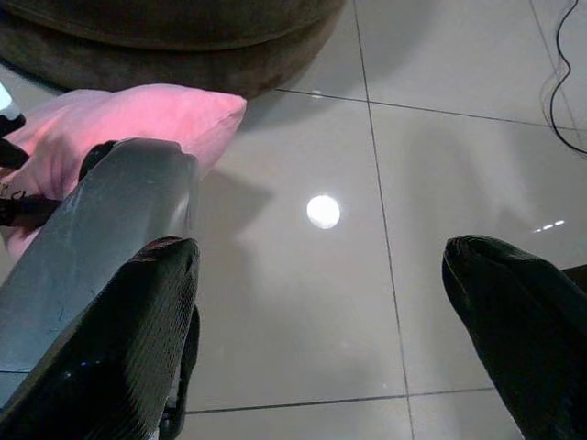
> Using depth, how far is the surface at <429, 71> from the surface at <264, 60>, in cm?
48.7 cm
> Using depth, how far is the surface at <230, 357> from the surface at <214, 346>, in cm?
2.8 cm
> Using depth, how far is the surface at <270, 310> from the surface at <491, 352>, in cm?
50.3 cm
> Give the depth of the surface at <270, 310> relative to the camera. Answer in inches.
22.3 in
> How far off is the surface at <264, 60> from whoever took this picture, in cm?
55.5 cm
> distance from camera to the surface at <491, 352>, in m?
0.082 m
